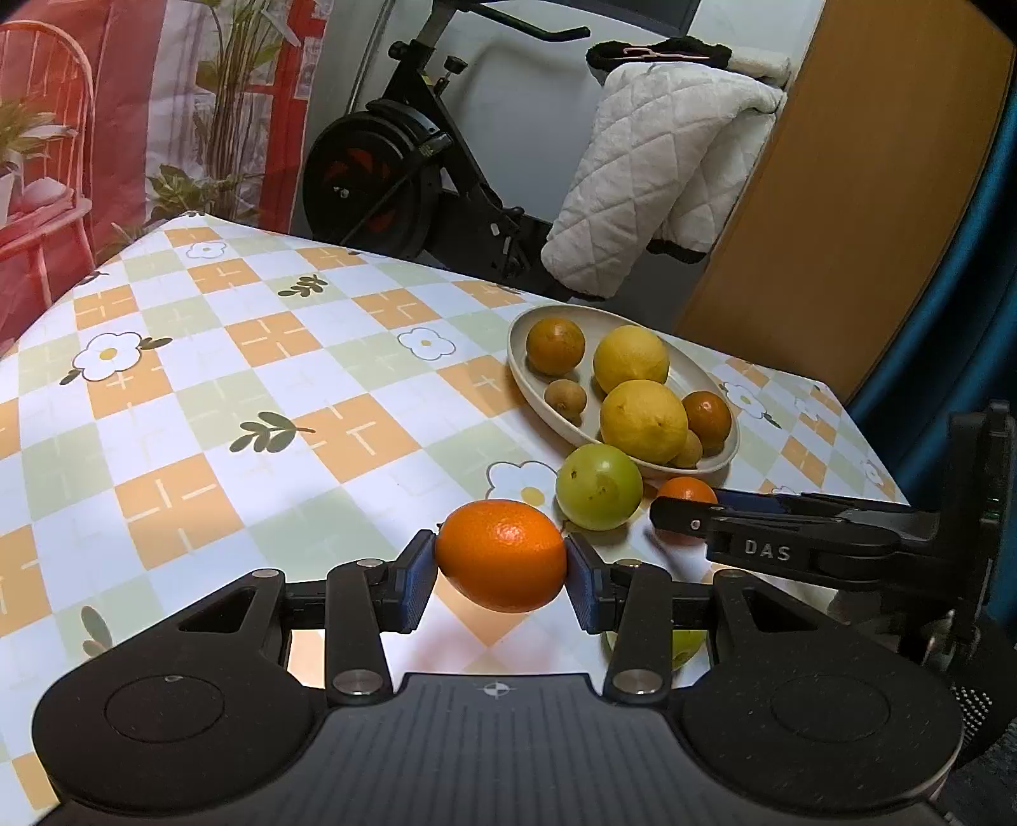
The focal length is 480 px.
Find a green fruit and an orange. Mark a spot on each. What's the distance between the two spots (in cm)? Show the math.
Green fruit: pixel (598, 488), depth ~ 23.6 cm
Orange: pixel (499, 551), depth ~ 13.9 cm
Difference in the image plane ~ 5.1 cm
Depth difference = 23.6 - 13.9 = 9.7 cm
Distance = sqrt(difference in the image plane**2 + depth difference**2) = sqrt(5.1**2 + 9.7**2) = 11.0 cm
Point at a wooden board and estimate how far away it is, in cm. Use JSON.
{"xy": [845, 219], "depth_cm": 48.0}
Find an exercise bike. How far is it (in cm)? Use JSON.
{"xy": [375, 193], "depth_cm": 109.6}
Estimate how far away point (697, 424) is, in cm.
32.3
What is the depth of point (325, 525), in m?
0.21
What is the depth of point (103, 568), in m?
0.15
